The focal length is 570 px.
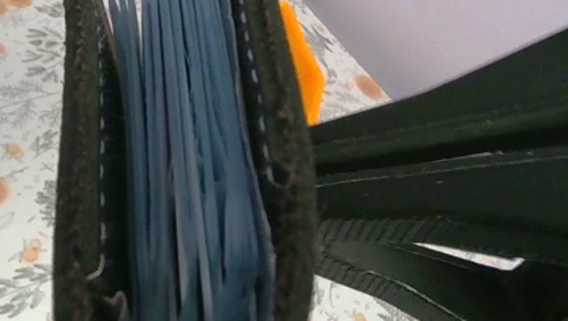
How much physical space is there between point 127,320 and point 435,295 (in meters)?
0.08

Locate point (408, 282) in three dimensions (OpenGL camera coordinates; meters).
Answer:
(0.024, -0.024, -0.121)

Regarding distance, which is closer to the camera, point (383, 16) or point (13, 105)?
point (13, 105)

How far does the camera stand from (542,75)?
0.11 meters

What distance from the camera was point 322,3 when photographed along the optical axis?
0.99 m

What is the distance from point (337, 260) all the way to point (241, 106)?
5.8cm

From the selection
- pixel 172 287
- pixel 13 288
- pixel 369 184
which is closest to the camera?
pixel 172 287

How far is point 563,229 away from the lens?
0.09 m

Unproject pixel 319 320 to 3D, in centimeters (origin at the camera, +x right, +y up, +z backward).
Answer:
(3.0, -15.0, -56.2)

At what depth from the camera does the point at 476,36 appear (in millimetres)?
852

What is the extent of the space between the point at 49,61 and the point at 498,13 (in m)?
0.60

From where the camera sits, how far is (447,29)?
87.5cm

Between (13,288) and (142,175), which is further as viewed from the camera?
(13,288)

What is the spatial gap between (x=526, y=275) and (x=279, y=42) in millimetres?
89

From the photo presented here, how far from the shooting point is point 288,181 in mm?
63

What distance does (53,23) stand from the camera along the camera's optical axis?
60.9 cm

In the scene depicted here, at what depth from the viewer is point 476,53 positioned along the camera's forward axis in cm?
85.9

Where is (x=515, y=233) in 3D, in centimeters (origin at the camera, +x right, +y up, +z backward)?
(3.5, -1.1, -9.6)

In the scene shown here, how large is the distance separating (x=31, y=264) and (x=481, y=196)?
0.42 metres

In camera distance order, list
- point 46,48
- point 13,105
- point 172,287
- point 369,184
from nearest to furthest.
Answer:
point 172,287 → point 369,184 → point 13,105 → point 46,48

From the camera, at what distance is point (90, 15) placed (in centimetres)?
6.6

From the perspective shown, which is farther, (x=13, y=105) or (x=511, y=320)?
(x=13, y=105)

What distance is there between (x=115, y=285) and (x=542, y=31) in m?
0.84
